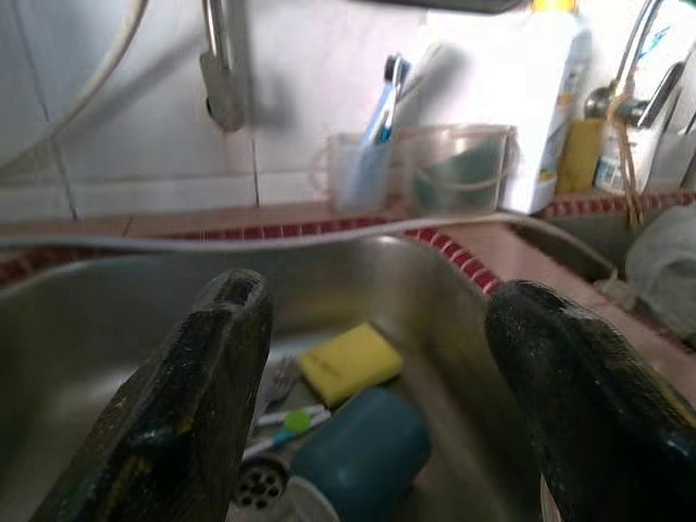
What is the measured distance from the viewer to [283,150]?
0.479m

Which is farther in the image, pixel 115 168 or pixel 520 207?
pixel 520 207

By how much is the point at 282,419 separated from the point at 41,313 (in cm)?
22.4

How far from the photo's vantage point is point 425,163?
16.78 inches

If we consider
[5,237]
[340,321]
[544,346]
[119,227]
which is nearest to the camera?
[544,346]

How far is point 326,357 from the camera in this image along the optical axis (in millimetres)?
456

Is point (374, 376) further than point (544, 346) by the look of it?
Yes

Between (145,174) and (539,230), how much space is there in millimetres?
429

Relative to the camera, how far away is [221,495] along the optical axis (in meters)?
0.071

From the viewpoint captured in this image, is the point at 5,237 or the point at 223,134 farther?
the point at 223,134

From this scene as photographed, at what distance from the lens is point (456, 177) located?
426mm

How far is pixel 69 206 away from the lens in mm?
437

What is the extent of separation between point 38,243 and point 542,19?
51.3 cm

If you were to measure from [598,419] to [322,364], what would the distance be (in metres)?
0.398

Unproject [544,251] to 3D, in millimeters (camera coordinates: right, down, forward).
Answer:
(226, -8, 517)

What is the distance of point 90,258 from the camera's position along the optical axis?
389 mm

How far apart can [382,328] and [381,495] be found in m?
0.207

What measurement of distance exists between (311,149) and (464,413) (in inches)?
12.30

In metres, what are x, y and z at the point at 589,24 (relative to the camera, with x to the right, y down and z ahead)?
(0.281, -0.277, 0.519)

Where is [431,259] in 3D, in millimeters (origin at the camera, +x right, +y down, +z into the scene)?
(77, 1, 432)

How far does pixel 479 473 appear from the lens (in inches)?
14.10

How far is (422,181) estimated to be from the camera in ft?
1.427

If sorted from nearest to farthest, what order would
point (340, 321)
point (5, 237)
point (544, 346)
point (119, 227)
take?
point (544, 346), point (5, 237), point (119, 227), point (340, 321)
